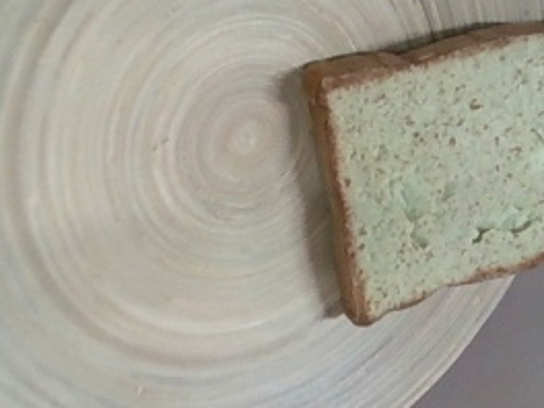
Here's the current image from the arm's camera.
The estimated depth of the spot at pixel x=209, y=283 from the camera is 328mm.
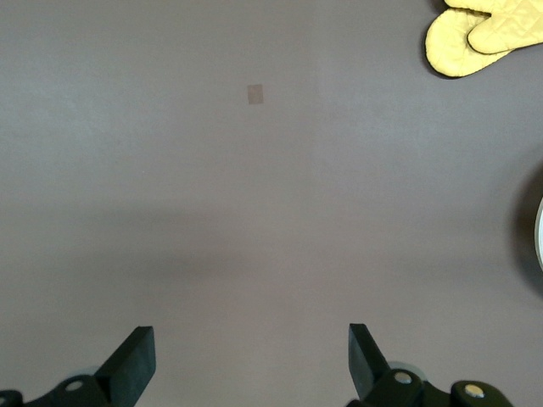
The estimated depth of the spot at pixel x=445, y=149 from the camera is 525mm.
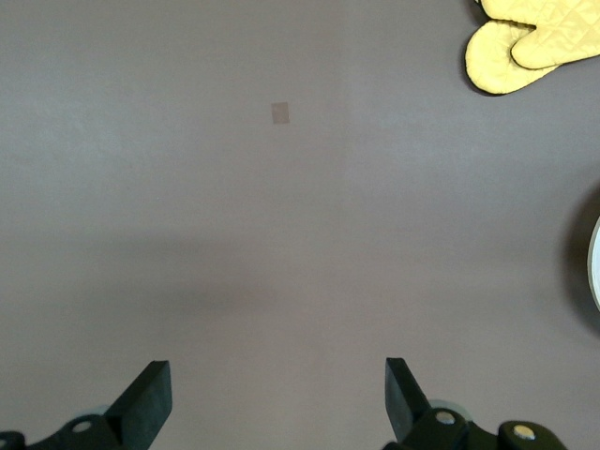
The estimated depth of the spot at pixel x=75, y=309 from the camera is 565mm.
